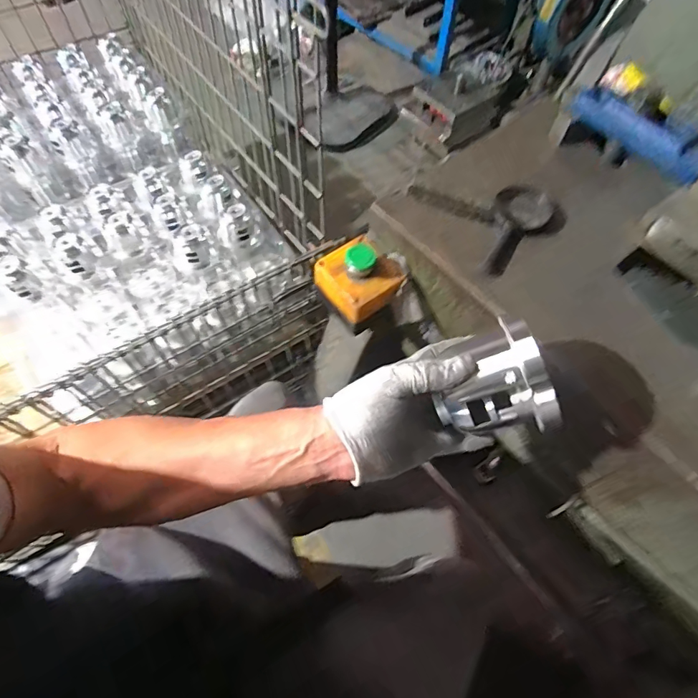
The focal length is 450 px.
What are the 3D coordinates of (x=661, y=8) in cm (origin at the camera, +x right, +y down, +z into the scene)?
(36.3, -39.6, 51.8)

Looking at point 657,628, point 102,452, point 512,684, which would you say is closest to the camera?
point 102,452

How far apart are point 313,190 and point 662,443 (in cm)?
61.3

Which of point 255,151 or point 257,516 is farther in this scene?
point 255,151

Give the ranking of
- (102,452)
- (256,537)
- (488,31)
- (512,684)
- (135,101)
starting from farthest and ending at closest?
1. (488,31)
2. (135,101)
3. (512,684)
4. (256,537)
5. (102,452)

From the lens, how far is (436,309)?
504mm

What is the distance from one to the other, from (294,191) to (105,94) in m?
0.568

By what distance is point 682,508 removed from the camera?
0.375 meters

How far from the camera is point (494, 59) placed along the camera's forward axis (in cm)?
165.6

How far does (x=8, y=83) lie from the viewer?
104.0cm

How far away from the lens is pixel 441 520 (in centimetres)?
102.8

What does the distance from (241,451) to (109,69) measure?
1256 mm

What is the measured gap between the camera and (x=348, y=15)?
1.751 m

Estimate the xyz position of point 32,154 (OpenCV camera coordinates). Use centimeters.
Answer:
(-68.1, -41.9, 95.9)

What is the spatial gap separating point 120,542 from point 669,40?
0.834 metres

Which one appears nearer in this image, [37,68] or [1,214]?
[1,214]

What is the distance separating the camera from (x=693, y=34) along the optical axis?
50.7cm

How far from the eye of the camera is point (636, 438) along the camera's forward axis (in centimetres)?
37.9

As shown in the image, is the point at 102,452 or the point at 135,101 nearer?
the point at 102,452

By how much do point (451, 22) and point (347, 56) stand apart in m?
0.528

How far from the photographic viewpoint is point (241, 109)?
87.2 centimetres

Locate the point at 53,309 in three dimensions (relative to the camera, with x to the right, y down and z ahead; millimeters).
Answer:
(-590, -79, 890)

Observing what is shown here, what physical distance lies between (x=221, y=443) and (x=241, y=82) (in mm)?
727
